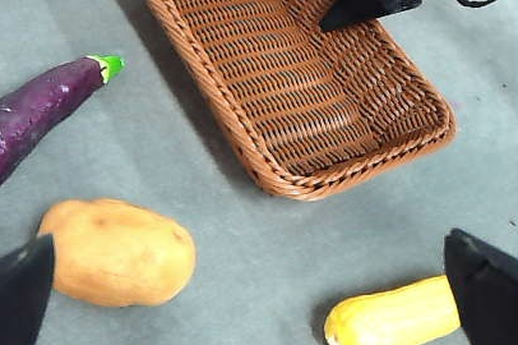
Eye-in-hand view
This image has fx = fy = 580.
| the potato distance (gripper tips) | 20.5 centimeters |
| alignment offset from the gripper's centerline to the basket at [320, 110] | 6.0 centimeters right and 8.7 centimeters down |
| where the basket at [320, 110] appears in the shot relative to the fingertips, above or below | above |
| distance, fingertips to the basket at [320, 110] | 38.2 centimeters |
